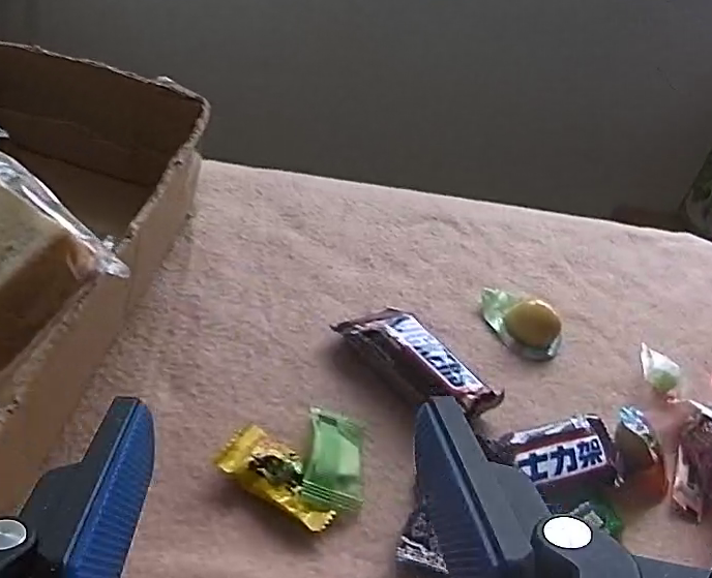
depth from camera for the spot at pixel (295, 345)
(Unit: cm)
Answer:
Depth: 28.1 centimetres.
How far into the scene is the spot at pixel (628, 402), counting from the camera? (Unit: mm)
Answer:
312 millimetres from the camera.
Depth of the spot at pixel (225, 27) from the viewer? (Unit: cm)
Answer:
The camera is 71.0 centimetres from the spot at pixel (225, 27).
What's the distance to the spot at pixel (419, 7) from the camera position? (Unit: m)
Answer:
0.730 metres.
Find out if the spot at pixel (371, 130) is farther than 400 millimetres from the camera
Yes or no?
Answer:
yes
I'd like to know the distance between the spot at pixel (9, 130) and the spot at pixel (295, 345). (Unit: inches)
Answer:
Roughly 8.2 inches in a straight line.
